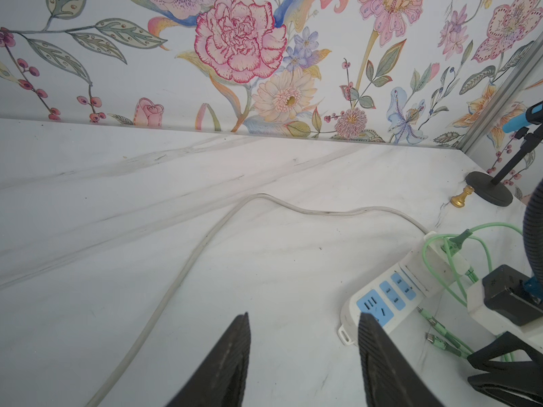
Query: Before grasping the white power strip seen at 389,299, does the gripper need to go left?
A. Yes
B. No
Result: B
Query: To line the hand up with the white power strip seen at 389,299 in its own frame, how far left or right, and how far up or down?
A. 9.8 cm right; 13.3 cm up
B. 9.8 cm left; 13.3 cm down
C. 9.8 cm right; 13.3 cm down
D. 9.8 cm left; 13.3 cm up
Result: C
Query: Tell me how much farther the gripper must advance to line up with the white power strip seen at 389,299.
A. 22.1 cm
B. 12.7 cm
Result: B
